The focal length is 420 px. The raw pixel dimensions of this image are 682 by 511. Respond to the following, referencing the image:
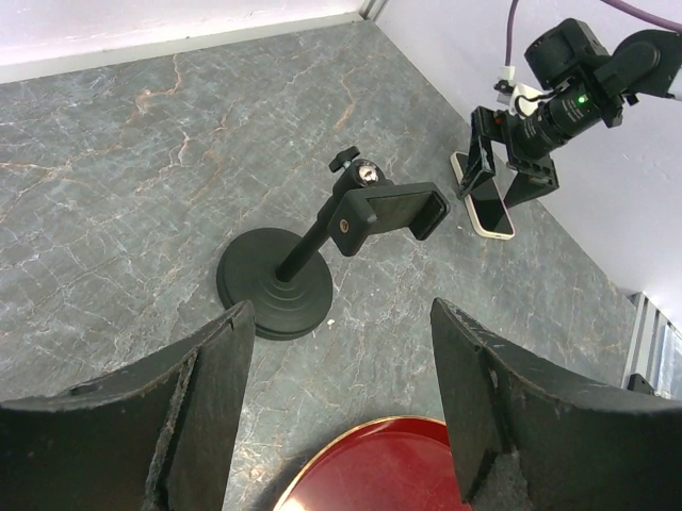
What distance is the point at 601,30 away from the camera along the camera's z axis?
612 millimetres

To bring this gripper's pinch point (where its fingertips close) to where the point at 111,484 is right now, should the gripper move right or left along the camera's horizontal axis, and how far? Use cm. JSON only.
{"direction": "left", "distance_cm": 3.4}

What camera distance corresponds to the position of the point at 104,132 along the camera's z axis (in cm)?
38.9

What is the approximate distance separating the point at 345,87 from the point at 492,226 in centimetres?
29.8

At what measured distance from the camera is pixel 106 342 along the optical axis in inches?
12.15

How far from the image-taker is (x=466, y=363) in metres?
0.10

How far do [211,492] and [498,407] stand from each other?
73 mm

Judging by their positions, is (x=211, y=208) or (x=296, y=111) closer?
(x=211, y=208)

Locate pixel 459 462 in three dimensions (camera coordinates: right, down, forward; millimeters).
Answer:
(30, 55, 112)

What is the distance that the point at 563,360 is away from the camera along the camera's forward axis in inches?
21.97

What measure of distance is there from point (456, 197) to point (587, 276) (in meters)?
0.28

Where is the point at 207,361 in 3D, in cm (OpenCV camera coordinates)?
(-3.3, 2.5, 9.9)

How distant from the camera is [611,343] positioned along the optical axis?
24.97 inches

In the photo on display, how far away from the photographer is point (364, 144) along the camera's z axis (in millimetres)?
573

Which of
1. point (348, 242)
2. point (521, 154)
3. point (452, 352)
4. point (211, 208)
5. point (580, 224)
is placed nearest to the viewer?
point (452, 352)

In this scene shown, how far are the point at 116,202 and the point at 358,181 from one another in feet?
0.76

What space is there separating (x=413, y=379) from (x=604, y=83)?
0.39 metres

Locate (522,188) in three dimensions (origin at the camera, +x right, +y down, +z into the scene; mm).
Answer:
(260, -101, 618)

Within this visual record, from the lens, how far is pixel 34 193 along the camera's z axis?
1.093 ft

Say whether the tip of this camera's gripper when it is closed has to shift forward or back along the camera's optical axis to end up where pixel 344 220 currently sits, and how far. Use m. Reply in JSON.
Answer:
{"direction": "forward", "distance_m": 0.089}

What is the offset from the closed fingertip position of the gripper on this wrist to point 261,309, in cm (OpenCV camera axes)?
(-7.3, 2.7, 21.4)

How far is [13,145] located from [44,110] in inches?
1.87

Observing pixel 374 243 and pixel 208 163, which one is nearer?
pixel 208 163

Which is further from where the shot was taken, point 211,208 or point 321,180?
point 321,180

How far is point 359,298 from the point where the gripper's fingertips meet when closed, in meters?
0.29

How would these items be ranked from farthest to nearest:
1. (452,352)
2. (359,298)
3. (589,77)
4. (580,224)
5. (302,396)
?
(580,224) > (589,77) > (359,298) > (302,396) > (452,352)

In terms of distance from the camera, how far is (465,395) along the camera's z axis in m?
0.11
